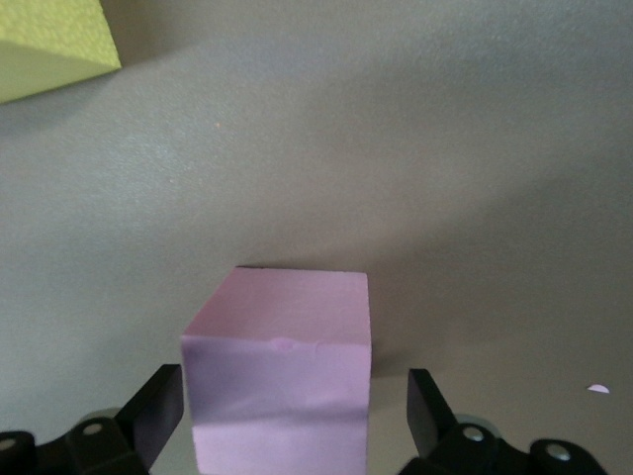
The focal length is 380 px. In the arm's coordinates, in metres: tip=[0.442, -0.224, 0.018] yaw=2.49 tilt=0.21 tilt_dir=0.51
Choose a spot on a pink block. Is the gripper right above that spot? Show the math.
Pink block: at (278, 345)
Where the gripper would land: (295, 386)
Error right in the image ~ 0.000 m
Error up in the image ~ 0.041 m
Image right, in the arm's axes = (cos(yaw), sin(yaw)) = (cos(2.49), sin(2.49)) = (-0.795, 0.606)
Image up, in the arm's axes = (-sin(yaw), cos(yaw)) = (-0.606, -0.795)
Move = error right * image right + error up * image up = 0.000 * (-0.795, 0.606) + 0.041 * (-0.606, -0.795) = (-0.025, -0.033) m
Goal = tip + move = (0.442, -0.224) + (-0.025, -0.033) = (0.417, -0.257) m
Length of the move = sqrt((-0.025)**2 + (-0.033)**2) = 0.041 m
Lined up (within 0.02 m)? 0.041 >= 0.02, so no
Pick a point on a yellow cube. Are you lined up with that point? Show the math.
Yellow cube: at (55, 42)
Where the gripper would land: (295, 386)
Error right in the image ~ -0.067 m
Error up in the image ~ 0.134 m
Image right, in the arm's axes = (cos(yaw), sin(yaw)) = (cos(2.49), sin(2.49)) = (-0.795, 0.606)
Image up, in the arm's axes = (-sin(yaw), cos(yaw)) = (-0.606, -0.795)
Move = error right * image right + error up * image up = -0.067 * (-0.795, 0.606) + 0.134 * (-0.606, -0.795) = (-0.028, -0.147) m
Goal = tip + move = (0.442, -0.224) + (-0.028, -0.147) = (0.414, -0.371) m
Length of the move = sqrt((-0.028)**2 + (-0.147)**2) = 0.150 m
Lined up (within 0.02 m)? 0.150 >= 0.02, so no
